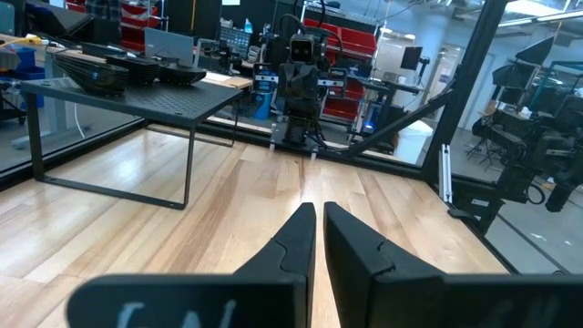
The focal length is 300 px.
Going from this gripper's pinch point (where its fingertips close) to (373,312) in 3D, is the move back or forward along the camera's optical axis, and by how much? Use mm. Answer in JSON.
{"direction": "back", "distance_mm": 51}

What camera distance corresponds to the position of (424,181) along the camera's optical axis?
77.3 cm

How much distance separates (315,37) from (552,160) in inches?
25.81

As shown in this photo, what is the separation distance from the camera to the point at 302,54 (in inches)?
22.64

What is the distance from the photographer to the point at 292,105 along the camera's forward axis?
0.721 metres

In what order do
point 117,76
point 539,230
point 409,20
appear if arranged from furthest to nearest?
1. point 409,20
2. point 539,230
3. point 117,76

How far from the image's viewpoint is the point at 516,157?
0.755 m

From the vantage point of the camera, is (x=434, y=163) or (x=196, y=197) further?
(x=434, y=163)

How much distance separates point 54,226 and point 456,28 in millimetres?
4382

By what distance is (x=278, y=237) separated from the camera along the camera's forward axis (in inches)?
3.03

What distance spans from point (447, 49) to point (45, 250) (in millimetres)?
4326

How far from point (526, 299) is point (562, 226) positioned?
4.116 meters

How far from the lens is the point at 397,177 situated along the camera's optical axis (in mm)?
765

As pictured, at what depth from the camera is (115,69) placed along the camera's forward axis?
397 millimetres

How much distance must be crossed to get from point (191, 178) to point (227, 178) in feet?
0.208

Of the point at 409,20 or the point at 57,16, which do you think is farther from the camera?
the point at 409,20

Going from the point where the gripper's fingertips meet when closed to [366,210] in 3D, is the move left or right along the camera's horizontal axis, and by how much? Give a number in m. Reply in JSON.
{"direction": "right", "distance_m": 0.124}

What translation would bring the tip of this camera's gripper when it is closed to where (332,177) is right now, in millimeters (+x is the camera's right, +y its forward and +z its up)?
(76, 554, -4)

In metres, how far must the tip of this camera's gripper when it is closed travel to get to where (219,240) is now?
0.295

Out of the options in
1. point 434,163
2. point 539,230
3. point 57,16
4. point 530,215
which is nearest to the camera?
point 434,163

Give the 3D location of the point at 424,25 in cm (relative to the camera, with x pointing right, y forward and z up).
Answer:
(161.2, 359.6, 173.3)

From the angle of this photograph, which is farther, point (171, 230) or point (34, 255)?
point (171, 230)

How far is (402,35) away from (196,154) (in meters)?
3.702

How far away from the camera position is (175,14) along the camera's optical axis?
9.396ft

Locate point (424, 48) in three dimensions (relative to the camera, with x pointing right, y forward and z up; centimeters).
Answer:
(164.5, 370.1, 149.4)

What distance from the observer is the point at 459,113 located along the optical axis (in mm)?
719

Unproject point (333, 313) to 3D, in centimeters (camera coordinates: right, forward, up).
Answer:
(4.2, 30.7, -15.4)
